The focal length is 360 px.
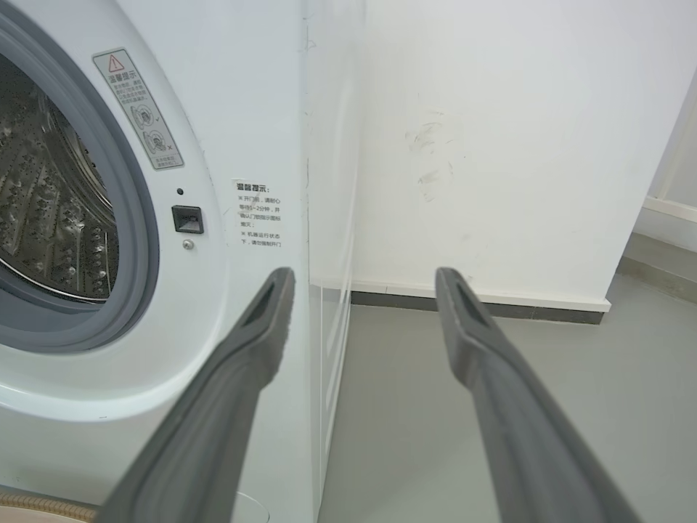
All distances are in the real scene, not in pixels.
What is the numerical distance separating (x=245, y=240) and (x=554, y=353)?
84.7 centimetres

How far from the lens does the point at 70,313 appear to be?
42.5 centimetres

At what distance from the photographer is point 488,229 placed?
86.8 cm

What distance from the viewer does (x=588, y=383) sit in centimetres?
76.4

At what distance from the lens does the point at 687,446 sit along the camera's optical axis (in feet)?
2.044

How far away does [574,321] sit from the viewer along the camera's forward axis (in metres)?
0.948

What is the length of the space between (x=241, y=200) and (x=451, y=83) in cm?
65.5

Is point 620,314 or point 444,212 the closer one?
point 444,212

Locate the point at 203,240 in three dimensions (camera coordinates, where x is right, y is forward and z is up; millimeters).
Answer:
(-118, 297, 17)

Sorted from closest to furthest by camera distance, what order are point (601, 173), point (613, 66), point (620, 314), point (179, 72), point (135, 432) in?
point (179, 72) → point (135, 432) → point (613, 66) → point (601, 173) → point (620, 314)

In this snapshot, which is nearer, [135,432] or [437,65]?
[135,432]

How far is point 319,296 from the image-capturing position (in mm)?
339

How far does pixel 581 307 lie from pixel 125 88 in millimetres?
1034

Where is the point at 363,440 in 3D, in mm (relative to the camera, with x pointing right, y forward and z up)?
(28, 653, -326)

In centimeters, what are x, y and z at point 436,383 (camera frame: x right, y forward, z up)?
(19.1, 77.0, -26.4)

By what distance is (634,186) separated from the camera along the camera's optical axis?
0.774 metres

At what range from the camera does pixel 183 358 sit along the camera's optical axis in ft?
1.189

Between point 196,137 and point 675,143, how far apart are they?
1534mm

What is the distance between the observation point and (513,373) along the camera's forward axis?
0.074 metres

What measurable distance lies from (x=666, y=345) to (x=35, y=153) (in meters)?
1.413

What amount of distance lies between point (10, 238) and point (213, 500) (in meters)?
0.682

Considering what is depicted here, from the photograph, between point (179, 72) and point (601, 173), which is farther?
point (601, 173)

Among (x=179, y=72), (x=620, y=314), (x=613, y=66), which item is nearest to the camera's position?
(x=179, y=72)
